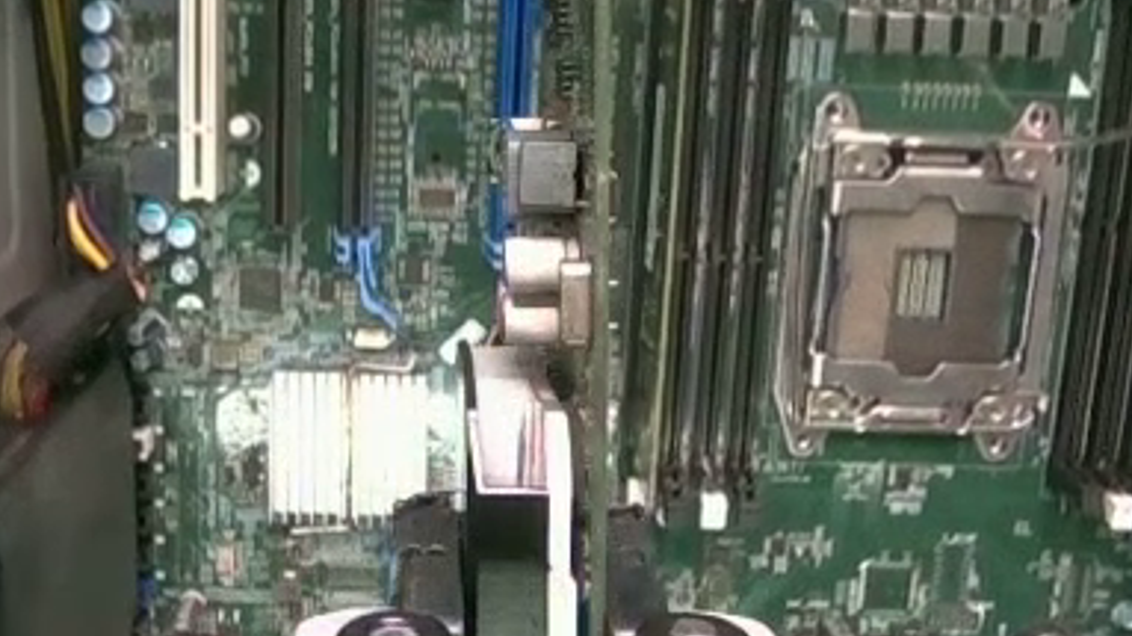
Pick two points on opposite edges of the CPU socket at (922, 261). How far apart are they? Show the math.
Actual span ≈ 8.4 cm
Endpoints: (915, 432), (928, 134)
Span in the image = sqrt((928 - 915)^2 + (432 - 134)^2) = 298 px
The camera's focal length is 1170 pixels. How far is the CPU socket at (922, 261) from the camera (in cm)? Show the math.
Depth = focal length * actual span / span in the image = 1170 * 8.4 / 298 = 33.0 cm
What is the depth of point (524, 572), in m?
0.122
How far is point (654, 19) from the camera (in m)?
0.307
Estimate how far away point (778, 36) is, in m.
0.305
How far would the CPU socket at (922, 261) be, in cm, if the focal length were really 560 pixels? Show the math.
Depth = focal length * actual span / span in the image = 560 * 8.4 / 298 = 15.8 cm
